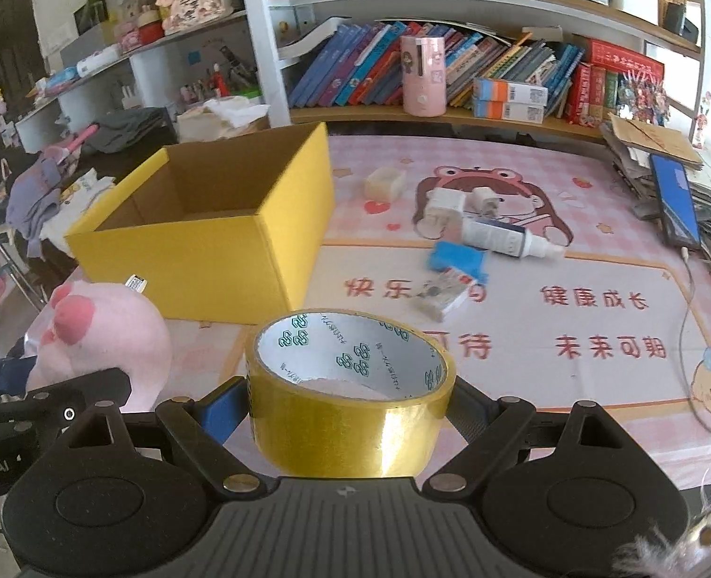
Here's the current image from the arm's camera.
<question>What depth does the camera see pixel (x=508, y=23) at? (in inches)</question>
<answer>24.2 inches.</answer>
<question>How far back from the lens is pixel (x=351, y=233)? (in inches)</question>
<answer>16.2 inches.</answer>
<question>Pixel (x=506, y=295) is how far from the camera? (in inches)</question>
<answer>12.7 inches.</answer>
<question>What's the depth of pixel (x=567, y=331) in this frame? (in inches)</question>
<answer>11.1 inches.</answer>
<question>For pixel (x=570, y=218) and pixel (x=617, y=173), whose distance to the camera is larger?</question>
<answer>Pixel (x=617, y=173).</answer>
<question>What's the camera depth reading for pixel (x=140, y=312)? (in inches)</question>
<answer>5.7 inches.</answer>
